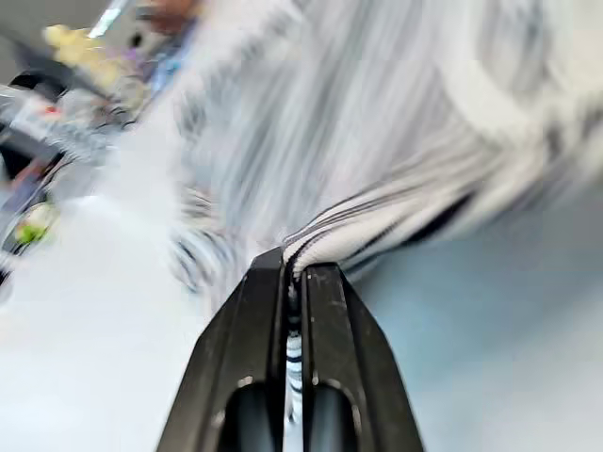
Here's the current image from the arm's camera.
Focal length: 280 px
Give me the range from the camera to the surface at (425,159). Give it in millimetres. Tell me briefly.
Relative to the camera, the surface at (425,159) sits at a depth of 120 mm.
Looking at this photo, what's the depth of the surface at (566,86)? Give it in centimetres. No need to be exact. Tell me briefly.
Looking through the camera, the surface at (566,86) is about 10 cm away.
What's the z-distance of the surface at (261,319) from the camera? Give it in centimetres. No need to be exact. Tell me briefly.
Along the camera's viewing axis, the surface at (261,319) is 6 cm out.
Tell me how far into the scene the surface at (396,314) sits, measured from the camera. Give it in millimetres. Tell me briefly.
The range from the camera to the surface at (396,314) is 114 mm.
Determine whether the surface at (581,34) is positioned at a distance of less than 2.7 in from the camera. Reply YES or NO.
NO
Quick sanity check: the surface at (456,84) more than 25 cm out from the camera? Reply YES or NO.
NO
